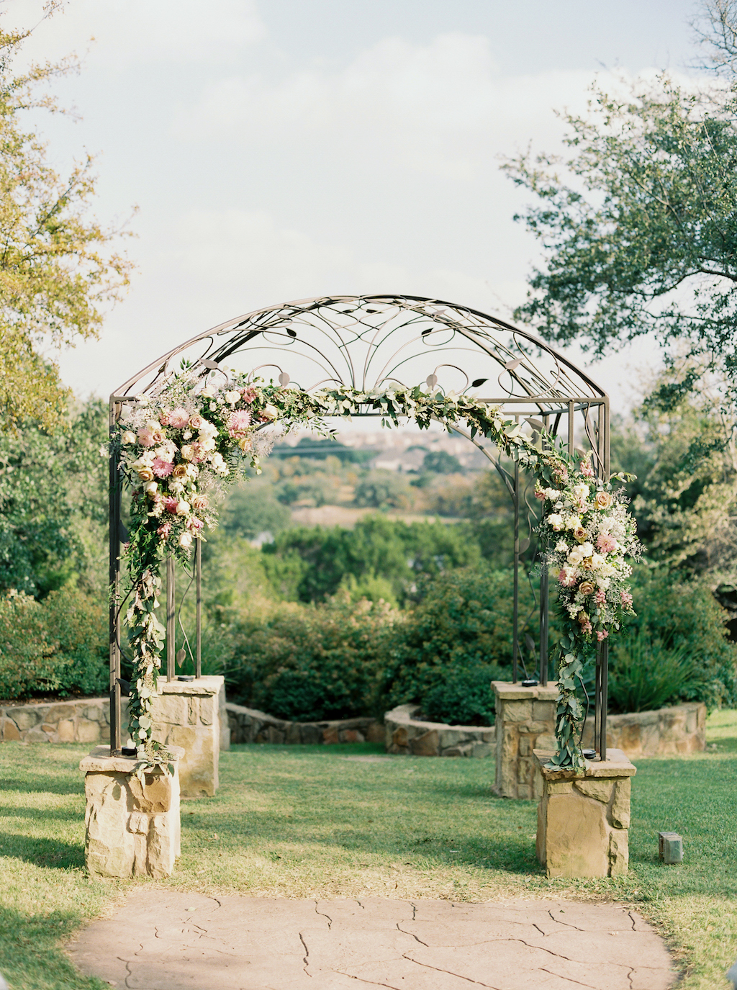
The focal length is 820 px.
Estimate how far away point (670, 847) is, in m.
4.406
